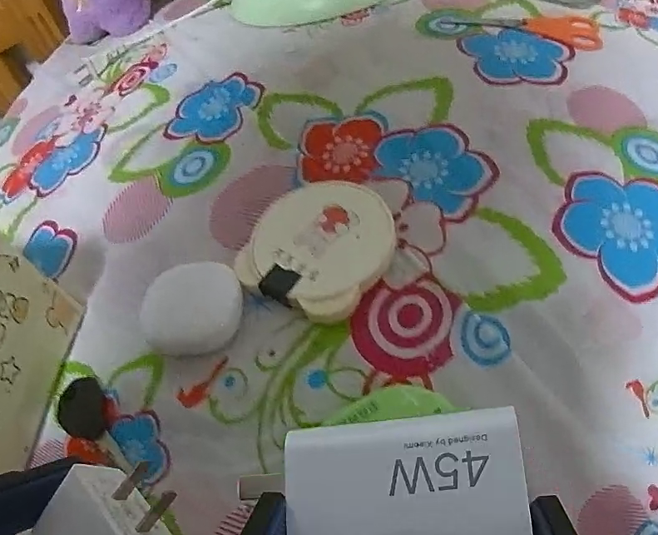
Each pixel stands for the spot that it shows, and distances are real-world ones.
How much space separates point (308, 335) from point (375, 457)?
0.130m

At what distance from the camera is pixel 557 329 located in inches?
8.29

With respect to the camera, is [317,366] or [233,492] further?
[317,366]

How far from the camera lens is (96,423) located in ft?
0.765

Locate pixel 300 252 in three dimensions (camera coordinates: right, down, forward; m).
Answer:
(-0.014, -0.008, 0.254)

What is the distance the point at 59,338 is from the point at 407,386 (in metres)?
0.195

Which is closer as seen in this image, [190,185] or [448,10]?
[190,185]

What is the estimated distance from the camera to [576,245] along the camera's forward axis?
0.233 m

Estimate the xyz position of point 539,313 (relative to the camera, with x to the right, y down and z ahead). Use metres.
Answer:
(0.094, 0.019, 0.217)

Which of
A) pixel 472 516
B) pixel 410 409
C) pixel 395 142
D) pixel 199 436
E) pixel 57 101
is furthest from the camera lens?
pixel 57 101

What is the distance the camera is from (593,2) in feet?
1.219

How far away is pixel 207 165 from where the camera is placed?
12.88 inches

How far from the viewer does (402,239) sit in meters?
0.257

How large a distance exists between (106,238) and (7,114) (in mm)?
344

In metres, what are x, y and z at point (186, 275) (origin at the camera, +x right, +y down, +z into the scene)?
(-0.072, 0.002, 0.254)

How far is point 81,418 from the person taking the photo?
9.28 inches

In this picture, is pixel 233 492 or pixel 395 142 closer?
pixel 233 492

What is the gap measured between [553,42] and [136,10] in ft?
1.409

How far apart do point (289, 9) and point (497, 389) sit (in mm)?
378

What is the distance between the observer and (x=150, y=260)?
0.290 m

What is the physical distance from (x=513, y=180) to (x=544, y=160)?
0.087 feet

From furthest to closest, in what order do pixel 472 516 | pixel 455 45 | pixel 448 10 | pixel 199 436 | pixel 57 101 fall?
pixel 57 101
pixel 448 10
pixel 455 45
pixel 199 436
pixel 472 516

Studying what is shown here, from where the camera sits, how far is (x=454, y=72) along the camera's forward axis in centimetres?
33.3
